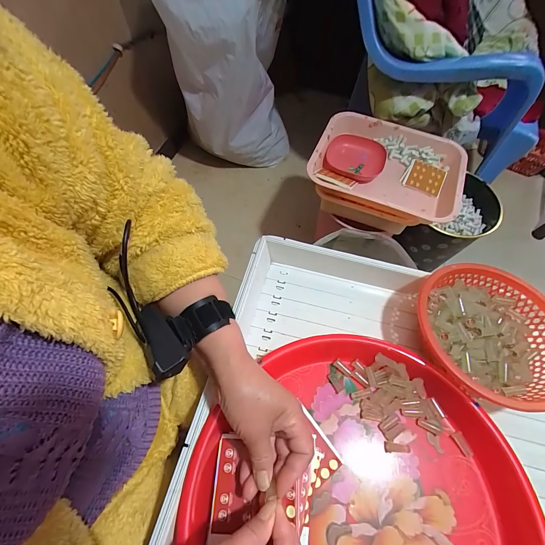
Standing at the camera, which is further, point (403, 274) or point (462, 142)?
point (462, 142)

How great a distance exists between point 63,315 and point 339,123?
741 mm

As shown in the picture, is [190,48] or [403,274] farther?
[190,48]

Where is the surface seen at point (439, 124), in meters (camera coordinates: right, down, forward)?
(0.429, -0.379, 0.742)

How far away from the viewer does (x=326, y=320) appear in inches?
16.21

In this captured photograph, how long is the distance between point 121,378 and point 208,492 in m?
0.145

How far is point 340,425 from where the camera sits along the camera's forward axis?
33.5cm

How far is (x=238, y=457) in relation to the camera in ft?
0.992

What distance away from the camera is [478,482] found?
31.1 cm

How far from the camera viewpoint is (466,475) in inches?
12.34

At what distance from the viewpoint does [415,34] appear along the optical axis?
0.611m

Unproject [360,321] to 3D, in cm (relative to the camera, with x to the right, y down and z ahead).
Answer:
(12.6, 7.0, 41.5)

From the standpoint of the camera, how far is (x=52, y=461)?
18.8 cm

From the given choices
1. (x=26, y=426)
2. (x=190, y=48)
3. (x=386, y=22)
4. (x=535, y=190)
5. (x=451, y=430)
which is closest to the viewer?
(x=26, y=426)

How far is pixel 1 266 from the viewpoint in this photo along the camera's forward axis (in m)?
0.150

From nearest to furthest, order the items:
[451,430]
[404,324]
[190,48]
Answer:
[451,430] < [404,324] < [190,48]

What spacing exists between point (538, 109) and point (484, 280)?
758mm

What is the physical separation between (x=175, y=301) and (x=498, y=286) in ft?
1.384

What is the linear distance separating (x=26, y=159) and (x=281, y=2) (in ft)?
3.624

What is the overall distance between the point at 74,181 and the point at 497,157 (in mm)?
958

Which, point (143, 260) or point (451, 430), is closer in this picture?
point (143, 260)

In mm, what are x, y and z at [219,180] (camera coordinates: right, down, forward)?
(-209, -364, 1138)

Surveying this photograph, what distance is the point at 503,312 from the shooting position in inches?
15.10
